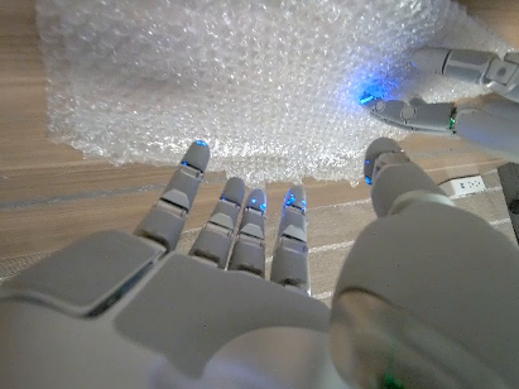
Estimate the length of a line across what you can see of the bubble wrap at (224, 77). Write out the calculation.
Physical span: about 34.1 cm
Opposite edges: (48, 77), (437, 77)
Span in the image = 437 - 48 = 389 px
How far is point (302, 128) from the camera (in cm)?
32.9
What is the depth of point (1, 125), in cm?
22.7
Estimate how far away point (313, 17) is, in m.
0.193
